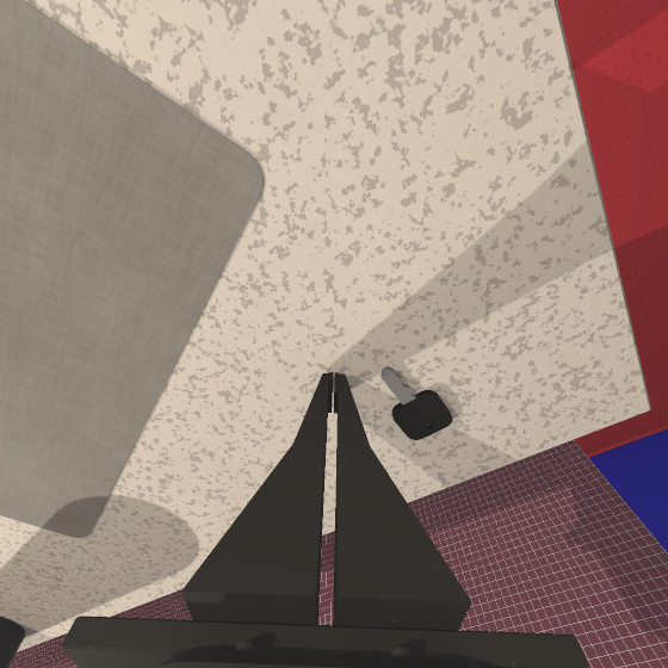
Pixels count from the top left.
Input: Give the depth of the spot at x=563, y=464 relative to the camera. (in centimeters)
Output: 44.2 centimeters
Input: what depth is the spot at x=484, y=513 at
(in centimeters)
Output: 44.9 centimeters
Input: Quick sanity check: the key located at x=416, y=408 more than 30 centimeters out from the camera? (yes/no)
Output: No
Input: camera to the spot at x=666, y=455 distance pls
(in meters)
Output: 0.959 meters
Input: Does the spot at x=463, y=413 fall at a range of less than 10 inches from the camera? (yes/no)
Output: Yes
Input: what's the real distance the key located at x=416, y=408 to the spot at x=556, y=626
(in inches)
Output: 13.4 inches
